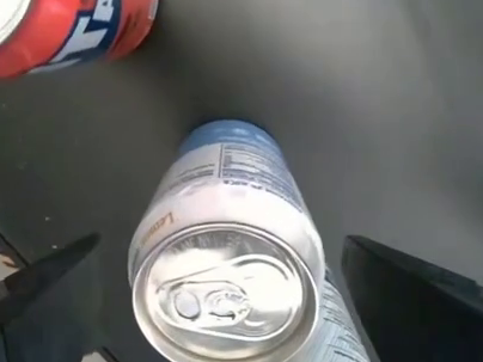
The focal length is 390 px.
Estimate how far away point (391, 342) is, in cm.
8.5
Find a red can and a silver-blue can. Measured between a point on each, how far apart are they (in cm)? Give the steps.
Red can: pixel (4, 11), depth ≈ 9.4 cm
Silver-blue can: pixel (227, 275), depth ≈ 11.7 cm
Gap across the image ≈ 9.0 cm
Depth gap = 11.7 - 9.4 = 2.3 cm
Straight-line distance = sqrt(gap across the image^2 + depth gap^2) = sqrt(9.0^2 + 2.3^2) = 9.3 cm
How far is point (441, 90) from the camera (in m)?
0.201
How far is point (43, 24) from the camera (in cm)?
10.1
